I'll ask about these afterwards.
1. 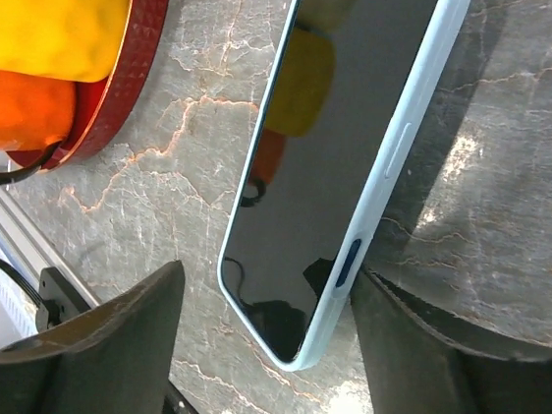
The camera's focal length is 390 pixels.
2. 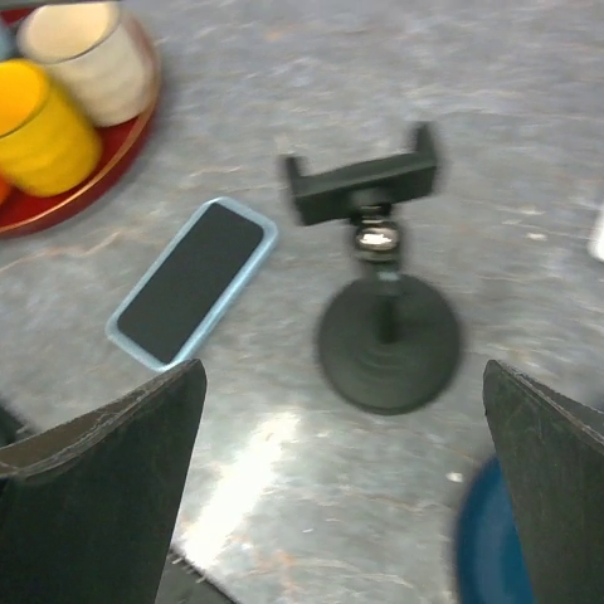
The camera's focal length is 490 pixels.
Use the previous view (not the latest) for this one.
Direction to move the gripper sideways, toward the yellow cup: left.
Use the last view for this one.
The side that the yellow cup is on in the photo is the left.
